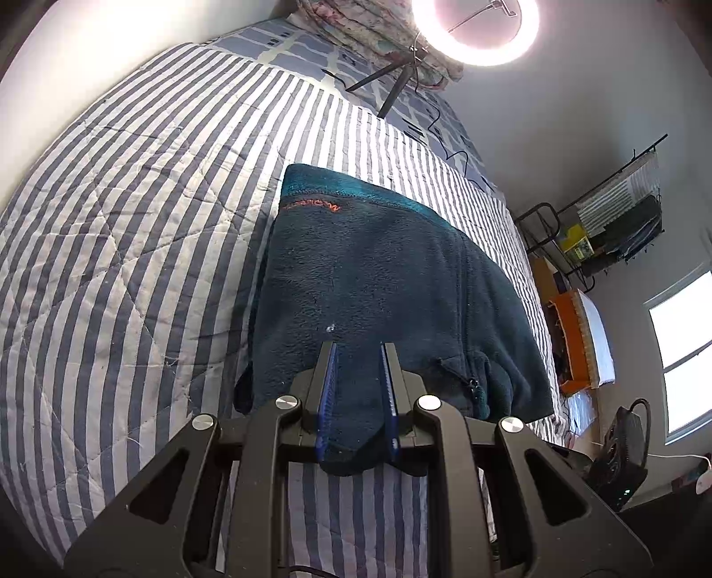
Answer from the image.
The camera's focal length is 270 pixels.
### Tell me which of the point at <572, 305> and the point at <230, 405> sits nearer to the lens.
the point at <230, 405>

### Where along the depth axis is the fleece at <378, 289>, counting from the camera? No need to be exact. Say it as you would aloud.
seventeen centimetres

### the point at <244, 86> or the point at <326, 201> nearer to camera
the point at <326, 201>

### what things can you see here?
a gripper, a folded dark garment, a bed, a ring light on a tripod, some floral bedding, a rack with stuff on it and a window.

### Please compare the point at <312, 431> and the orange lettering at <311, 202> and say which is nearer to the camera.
the point at <312, 431>

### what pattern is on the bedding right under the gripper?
grey and white stripes

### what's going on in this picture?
a black gripper is reaching over a folded dark fleece garment lying on a bed, with a lit ring light and a window in the background.

